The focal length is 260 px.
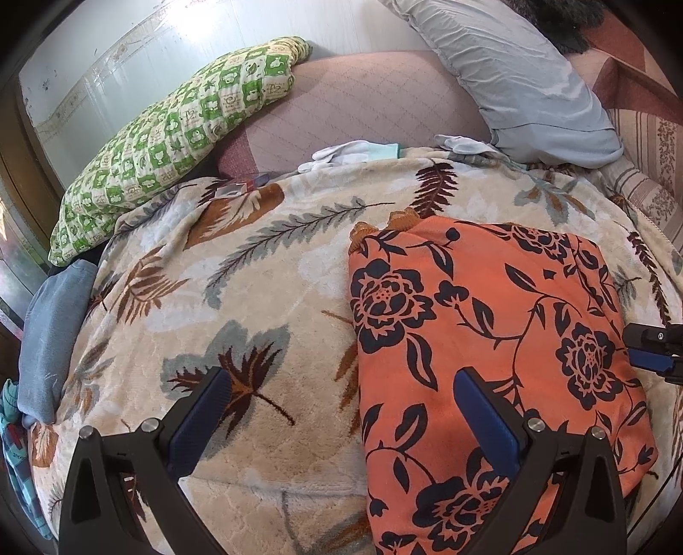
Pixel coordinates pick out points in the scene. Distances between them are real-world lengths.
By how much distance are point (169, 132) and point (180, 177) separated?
0.325 feet

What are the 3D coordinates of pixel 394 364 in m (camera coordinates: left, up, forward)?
(-0.032, -0.042, 0.150)

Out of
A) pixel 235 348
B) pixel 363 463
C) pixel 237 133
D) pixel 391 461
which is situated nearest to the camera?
pixel 391 461

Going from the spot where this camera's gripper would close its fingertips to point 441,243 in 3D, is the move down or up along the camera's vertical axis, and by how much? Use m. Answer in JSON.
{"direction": "up", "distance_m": 0.075}

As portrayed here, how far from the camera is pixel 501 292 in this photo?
0.159m

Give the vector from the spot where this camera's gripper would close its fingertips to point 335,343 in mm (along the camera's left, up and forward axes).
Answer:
(4, -8, 91)

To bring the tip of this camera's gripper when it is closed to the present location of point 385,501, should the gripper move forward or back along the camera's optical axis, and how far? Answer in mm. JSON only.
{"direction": "back", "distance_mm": 24}

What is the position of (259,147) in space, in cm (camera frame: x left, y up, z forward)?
(14.9, 26.6, 40.9)

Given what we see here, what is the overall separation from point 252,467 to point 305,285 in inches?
7.00

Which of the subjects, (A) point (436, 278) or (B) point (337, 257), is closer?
(A) point (436, 278)

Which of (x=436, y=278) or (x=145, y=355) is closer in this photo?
(x=436, y=278)

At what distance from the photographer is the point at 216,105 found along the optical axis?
0.986 feet

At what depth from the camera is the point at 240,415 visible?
0.189 meters

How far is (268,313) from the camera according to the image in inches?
9.83

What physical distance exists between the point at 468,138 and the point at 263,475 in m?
0.567

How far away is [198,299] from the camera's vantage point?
278 millimetres

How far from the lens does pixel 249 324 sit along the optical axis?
9.64 inches

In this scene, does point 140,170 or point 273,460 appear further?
point 140,170

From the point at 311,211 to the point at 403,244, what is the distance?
18.7 cm

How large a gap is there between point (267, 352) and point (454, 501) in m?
0.188

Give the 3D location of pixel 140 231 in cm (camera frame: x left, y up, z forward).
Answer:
(39.2, 12.2, 39.3)

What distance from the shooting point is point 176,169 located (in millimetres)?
358

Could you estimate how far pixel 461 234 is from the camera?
0.191m

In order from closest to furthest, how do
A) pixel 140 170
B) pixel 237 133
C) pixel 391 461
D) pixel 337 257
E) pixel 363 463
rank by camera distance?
pixel 391 461
pixel 363 463
pixel 337 257
pixel 140 170
pixel 237 133

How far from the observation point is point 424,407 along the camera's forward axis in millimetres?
127

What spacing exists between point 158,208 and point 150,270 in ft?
0.615

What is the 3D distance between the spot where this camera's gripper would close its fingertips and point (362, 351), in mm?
46
